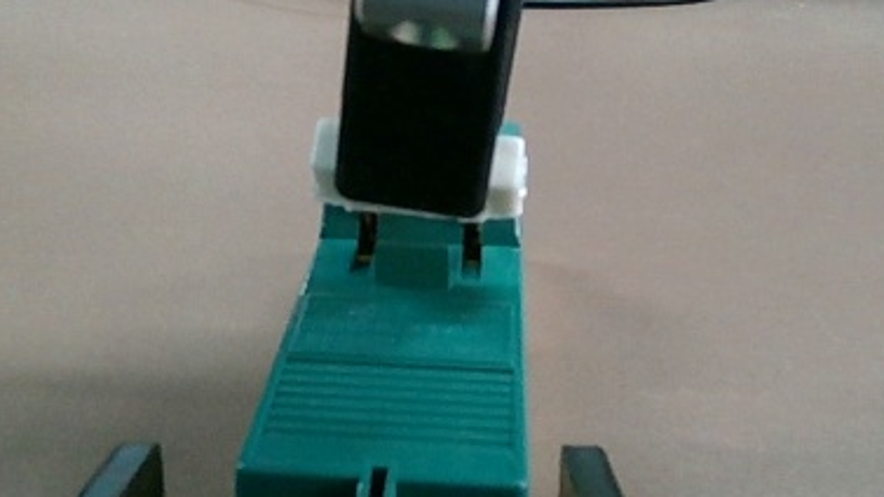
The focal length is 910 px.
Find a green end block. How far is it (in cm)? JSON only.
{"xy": [385, 455], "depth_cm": 13.6}
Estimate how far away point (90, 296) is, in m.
0.231
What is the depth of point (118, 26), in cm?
48.4
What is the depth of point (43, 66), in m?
0.415
